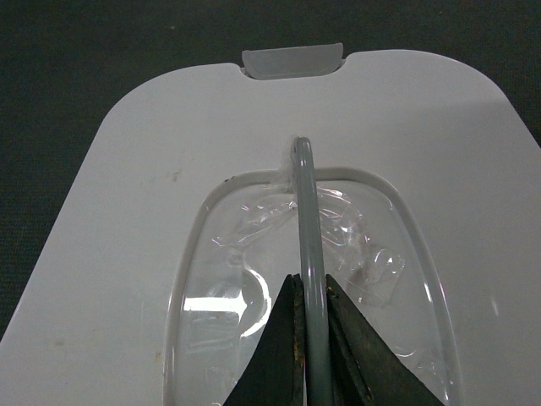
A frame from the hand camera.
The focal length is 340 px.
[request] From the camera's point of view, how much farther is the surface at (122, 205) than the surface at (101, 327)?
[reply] 3.1 centimetres more distance.
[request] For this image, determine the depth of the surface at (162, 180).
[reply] Roughly 16.6 centimetres from the viewpoint.
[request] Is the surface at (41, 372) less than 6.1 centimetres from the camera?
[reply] no
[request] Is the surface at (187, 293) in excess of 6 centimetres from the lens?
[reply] yes
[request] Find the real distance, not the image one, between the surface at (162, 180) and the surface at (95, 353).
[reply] Best guess: 8.0 centimetres.
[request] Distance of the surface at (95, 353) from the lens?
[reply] I'd say 12.4 centimetres.
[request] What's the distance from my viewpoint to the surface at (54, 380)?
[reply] Approximately 12.0 centimetres.
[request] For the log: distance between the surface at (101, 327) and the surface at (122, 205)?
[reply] roughly 5.6 centimetres
